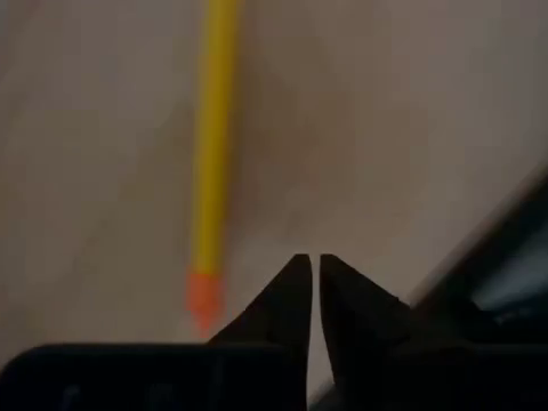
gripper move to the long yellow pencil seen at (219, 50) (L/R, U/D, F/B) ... left: 2.8 cm, then up: 6.2 cm, then forward: 1.4 cm
